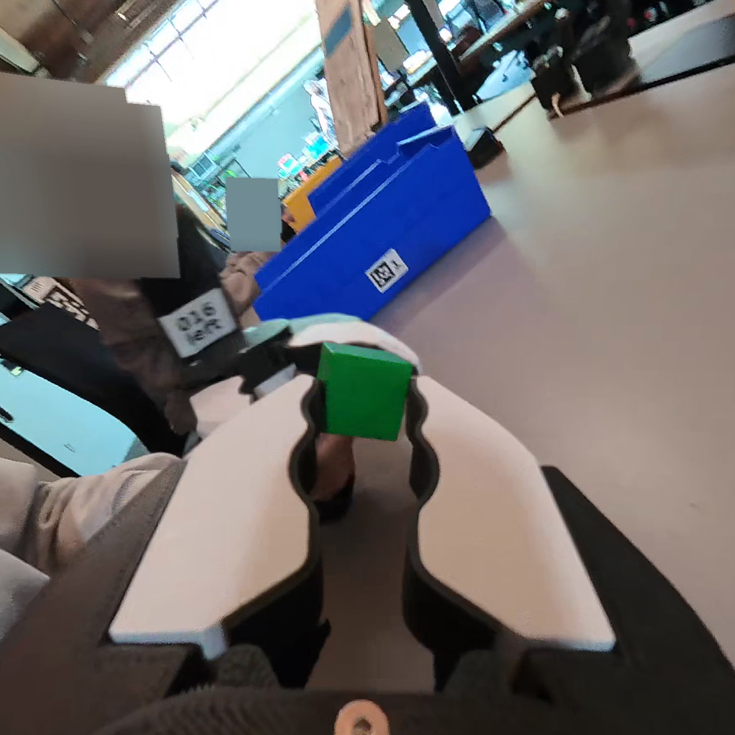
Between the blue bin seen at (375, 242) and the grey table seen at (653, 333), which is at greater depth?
the blue bin
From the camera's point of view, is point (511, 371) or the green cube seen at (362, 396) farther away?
point (511, 371)
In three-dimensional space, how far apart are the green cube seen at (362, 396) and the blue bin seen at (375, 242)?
~400 millimeters
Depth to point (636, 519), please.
~178 millimeters
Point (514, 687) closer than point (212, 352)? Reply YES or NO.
YES
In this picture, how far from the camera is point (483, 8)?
~5098 millimeters
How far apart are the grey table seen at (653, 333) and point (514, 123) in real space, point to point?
~679 millimeters
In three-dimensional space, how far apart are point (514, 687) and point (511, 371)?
~253 millimeters
